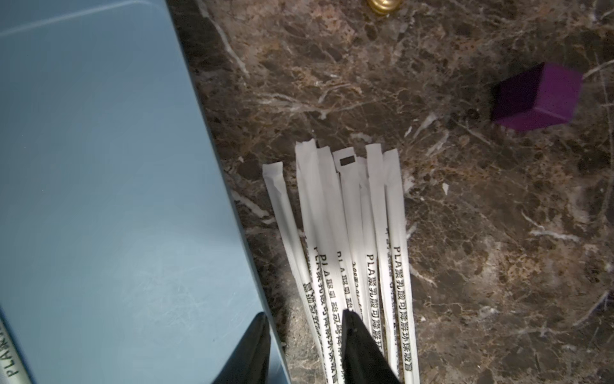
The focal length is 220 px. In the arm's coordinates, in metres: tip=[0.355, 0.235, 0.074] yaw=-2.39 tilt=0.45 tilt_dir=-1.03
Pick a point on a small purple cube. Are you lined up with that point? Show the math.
Small purple cube: at (539, 97)
Spot straight below the gripper: (296, 271)
Gap right in the image ≈ 0.150 m
Gap up in the image ≈ 0.110 m
Image right, in the arm's axes = (cos(yaw), sin(yaw)) = (cos(-2.39), sin(-2.39)) = (-0.731, -0.683)
Image up, in the arm's axes = (-sin(yaw), cos(yaw)) = (0.683, -0.731)
Move = gap right * image right + gap up * image up = 0.150 * (-0.731, -0.683) + 0.110 * (0.683, -0.731) = (-0.035, -0.183) m
New position = tip + move = (0.355, 0.235) + (-0.035, -0.183) = (0.320, 0.052) m
Distance to move = sqrt((-0.035)^2 + (-0.183)^2) = 0.186 m
Lined up (within 0.02 m)? 0.186 >= 0.02, so no
